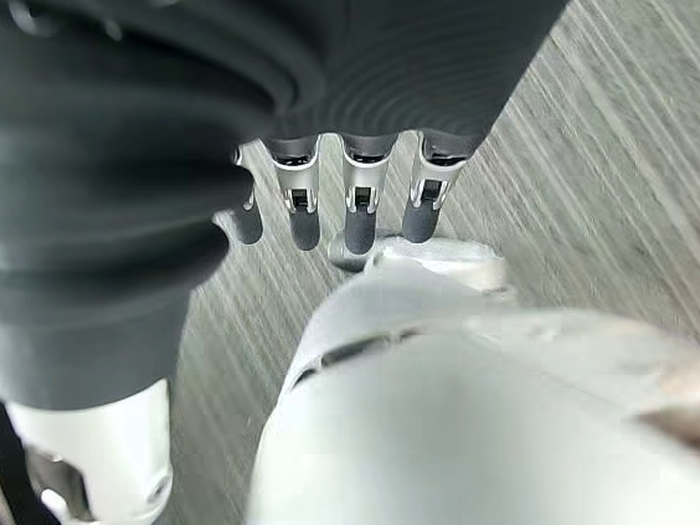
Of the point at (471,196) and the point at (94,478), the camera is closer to the point at (94,478).
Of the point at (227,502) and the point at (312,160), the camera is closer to the point at (312,160).
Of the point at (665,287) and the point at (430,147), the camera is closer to the point at (430,147).
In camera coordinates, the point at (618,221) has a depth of 0.57 m.
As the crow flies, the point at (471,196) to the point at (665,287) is 0.28 m.
